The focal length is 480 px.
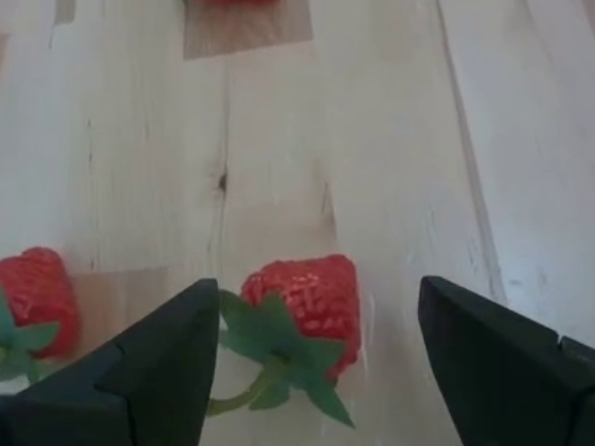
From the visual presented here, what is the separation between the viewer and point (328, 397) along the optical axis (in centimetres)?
11.9

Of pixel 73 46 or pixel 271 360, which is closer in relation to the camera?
pixel 271 360

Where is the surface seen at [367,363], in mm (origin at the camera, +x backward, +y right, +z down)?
(-131, 19, 38)

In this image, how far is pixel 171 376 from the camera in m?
0.072

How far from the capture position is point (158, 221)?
149 mm

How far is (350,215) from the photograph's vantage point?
0.469 feet

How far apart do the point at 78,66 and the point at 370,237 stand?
0.124 meters

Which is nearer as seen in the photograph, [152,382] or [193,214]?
[152,382]

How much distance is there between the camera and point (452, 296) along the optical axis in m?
0.094

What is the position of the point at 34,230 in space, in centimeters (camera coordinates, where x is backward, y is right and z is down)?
(-15.3, -8.7, 0.2)

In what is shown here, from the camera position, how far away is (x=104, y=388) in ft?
0.193

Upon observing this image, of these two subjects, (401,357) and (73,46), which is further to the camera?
(73,46)

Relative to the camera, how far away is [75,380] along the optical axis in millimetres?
60

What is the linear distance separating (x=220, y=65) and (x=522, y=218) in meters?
0.109

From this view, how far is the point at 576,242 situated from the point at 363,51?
87mm

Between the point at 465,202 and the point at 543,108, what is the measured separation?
0.039 m

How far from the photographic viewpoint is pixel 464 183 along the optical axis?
5.60 inches

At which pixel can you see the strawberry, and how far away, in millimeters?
[303,299], 109 millimeters
